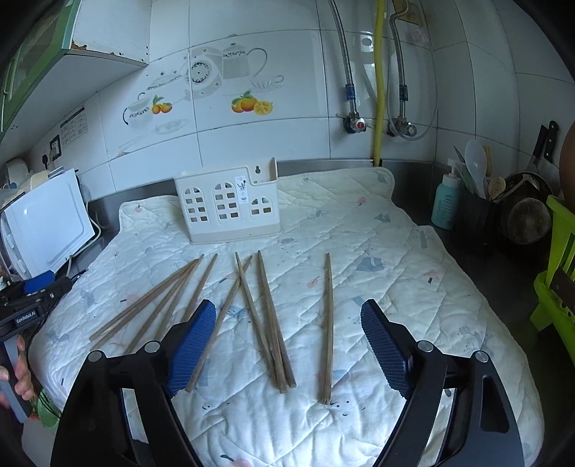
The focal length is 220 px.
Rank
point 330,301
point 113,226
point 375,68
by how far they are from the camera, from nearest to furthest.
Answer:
1. point 330,301
2. point 375,68
3. point 113,226

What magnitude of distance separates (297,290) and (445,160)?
0.543 m

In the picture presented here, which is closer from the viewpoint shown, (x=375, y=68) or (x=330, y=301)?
(x=330, y=301)

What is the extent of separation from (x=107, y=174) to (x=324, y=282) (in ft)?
2.349

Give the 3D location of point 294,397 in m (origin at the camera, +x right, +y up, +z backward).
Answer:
(0.007, -0.139, -0.166)

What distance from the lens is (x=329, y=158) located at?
1.725 ft

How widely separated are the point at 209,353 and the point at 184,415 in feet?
0.261

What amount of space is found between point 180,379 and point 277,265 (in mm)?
285

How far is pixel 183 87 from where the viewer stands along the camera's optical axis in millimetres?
412

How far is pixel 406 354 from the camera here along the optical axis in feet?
0.207

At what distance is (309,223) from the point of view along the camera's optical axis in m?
0.462

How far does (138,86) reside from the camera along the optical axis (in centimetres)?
38.7

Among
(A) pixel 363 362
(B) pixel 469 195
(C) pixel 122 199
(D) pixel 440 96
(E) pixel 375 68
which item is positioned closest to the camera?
(A) pixel 363 362

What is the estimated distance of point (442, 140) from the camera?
0.455 metres

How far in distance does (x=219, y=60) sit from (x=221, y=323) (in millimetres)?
571

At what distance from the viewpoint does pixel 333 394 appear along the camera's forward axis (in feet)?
0.538

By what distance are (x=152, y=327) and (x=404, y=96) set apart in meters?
0.673

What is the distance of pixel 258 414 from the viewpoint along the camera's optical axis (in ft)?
0.498

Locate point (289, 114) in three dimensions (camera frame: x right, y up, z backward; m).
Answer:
(0.007, 0.314, -0.469)

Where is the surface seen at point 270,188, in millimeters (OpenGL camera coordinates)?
(-30, 101, -391)

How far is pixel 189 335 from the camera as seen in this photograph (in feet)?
0.254

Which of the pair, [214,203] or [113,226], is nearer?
[214,203]

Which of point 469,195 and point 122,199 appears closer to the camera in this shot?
point 469,195
